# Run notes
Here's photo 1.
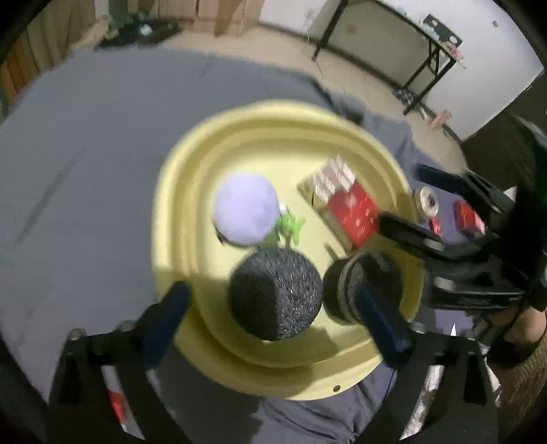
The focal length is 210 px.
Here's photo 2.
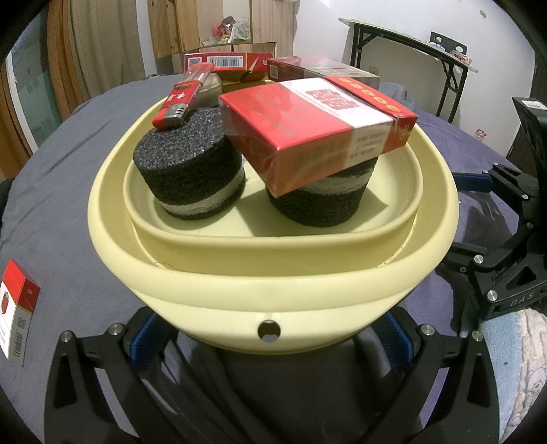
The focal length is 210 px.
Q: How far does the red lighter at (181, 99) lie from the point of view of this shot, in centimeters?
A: 10.6
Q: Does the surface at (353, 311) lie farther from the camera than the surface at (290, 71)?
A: no
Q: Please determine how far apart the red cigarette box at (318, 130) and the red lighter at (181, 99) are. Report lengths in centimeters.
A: 9.5
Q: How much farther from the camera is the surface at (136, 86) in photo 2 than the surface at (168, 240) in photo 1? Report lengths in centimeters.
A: 21.8
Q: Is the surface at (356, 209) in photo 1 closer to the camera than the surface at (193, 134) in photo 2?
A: no
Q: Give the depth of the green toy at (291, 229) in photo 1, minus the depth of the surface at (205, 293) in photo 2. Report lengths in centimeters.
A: 10.3
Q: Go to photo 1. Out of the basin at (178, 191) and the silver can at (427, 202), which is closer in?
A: basin
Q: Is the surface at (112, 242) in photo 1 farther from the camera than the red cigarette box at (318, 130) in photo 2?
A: yes
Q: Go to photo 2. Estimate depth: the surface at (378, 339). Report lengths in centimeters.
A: 8.1
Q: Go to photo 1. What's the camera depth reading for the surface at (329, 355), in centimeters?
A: 13.5
